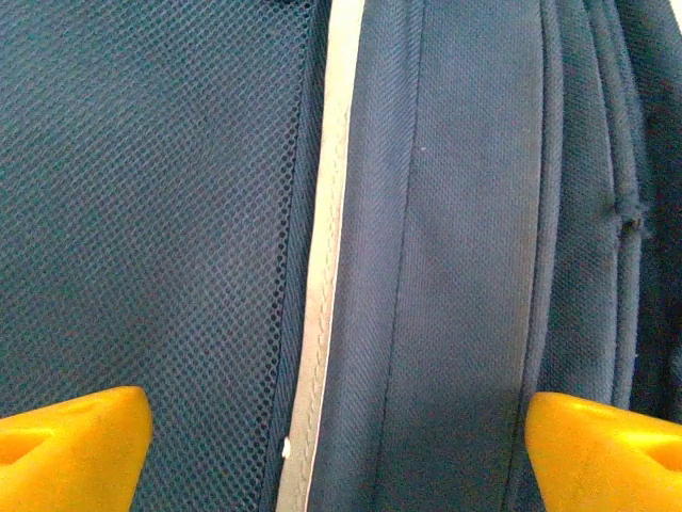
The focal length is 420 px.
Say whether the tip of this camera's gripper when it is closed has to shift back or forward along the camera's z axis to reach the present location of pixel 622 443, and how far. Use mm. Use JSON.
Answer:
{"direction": "back", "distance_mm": 25}

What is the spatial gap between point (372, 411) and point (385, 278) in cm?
3.3

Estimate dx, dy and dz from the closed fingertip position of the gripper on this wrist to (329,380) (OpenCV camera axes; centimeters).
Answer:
(-0.2, -0.5, 0.8)

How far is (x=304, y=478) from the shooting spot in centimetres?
10.0

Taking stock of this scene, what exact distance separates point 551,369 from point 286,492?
75mm

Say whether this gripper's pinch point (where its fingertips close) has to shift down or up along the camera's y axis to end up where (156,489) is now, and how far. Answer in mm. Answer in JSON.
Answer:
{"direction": "down", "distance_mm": 22}

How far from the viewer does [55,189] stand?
10.8 cm

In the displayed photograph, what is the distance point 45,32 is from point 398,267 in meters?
0.112

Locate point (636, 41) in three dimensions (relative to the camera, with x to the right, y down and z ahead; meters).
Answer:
(0.091, -0.066, 0.125)

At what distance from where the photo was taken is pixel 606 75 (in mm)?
121

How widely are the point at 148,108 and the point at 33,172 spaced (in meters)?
0.034

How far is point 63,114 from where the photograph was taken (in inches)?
4.28

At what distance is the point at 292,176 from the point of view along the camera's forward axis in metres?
0.109

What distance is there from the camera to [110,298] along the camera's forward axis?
4.20 inches

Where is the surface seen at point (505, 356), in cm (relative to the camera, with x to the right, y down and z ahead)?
(4.3, 2.4, 10.5)

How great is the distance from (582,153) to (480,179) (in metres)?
0.032

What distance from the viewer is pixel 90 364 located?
0.105 metres

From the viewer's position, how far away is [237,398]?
0.103 meters

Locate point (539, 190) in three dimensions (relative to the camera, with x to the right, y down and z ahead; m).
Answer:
(0.054, -0.018, 0.109)

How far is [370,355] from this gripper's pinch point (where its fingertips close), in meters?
0.017

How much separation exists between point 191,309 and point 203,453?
0.116 ft

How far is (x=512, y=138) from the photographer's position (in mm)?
112
